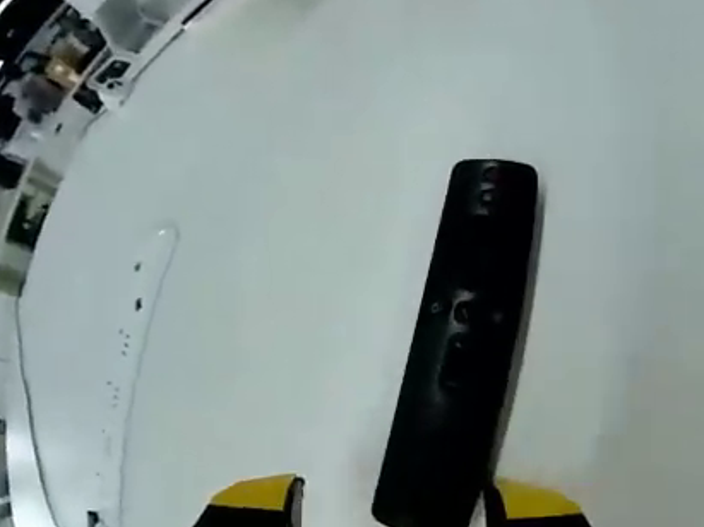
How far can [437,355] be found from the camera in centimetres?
12.4

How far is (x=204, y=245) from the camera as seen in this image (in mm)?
224

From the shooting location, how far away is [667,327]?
97 millimetres

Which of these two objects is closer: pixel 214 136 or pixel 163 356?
pixel 163 356

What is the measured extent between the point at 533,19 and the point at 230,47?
0.314 metres

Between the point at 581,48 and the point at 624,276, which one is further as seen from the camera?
the point at 581,48

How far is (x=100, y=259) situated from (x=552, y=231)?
0.387m

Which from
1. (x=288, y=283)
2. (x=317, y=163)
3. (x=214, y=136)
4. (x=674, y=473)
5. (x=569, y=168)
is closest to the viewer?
(x=674, y=473)

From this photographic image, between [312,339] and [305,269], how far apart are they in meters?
0.036

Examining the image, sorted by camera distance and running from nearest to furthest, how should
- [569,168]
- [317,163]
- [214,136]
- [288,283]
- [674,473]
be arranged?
[674,473] < [569,168] < [288,283] < [317,163] < [214,136]

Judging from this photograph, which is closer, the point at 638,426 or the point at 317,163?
the point at 638,426

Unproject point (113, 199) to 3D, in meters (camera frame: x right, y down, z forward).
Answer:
(-0.270, -0.078, 0.341)

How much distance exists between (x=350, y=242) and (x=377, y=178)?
1.41 inches

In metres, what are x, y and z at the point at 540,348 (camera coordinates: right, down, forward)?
(0.070, 0.031, 0.119)

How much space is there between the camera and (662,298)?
10.1 centimetres

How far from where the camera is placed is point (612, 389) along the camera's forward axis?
10.1 centimetres

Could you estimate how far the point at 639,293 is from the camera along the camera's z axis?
0.107 meters

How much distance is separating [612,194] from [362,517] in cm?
17.6

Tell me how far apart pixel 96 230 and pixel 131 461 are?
0.860 ft

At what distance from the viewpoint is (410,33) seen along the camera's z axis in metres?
0.216

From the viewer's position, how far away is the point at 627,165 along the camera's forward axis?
0.124 m

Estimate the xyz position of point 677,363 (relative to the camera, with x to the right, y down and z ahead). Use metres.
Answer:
(0.120, 0.035, 0.090)

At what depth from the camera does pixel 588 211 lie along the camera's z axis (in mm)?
127
